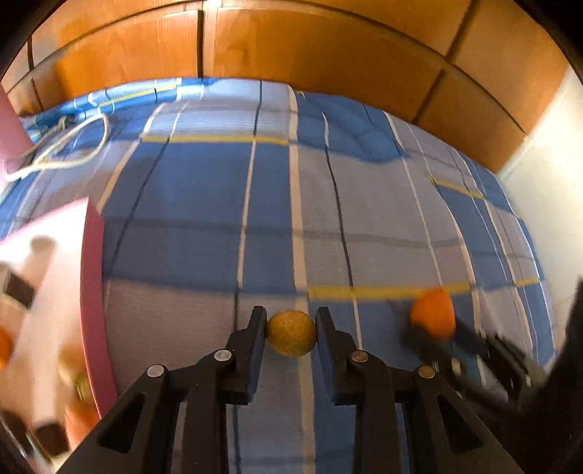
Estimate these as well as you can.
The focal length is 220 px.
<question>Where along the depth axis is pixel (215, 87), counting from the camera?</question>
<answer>Around 247 millimeters.</answer>
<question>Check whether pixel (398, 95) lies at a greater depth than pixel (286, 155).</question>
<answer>Yep</answer>
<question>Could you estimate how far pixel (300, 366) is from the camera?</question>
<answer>About 120 millimeters from the camera.</answer>
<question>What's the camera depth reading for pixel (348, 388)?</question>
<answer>Looks like 60 millimeters.</answer>
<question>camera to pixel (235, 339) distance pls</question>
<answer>Approximately 82 millimeters.</answer>
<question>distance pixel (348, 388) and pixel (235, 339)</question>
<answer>Best guess: 47 millimeters.</answer>
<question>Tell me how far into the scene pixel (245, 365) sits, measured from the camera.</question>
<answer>69 millimeters, roughly.</answer>
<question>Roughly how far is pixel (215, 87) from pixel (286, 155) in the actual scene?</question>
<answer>Estimated: 186 millimeters.</answer>
